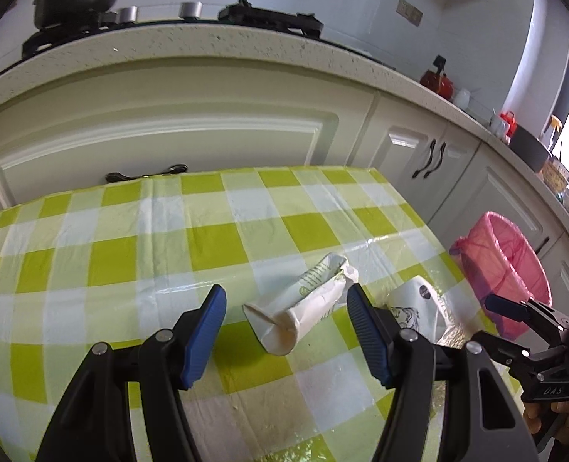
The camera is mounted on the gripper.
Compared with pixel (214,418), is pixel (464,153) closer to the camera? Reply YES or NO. NO.
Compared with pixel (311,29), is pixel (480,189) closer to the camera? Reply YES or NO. NO.
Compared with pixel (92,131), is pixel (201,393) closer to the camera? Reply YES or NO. YES.
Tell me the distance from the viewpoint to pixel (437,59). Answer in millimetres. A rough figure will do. 627 mm.
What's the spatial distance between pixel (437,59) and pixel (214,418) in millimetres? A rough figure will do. 1189 mm.
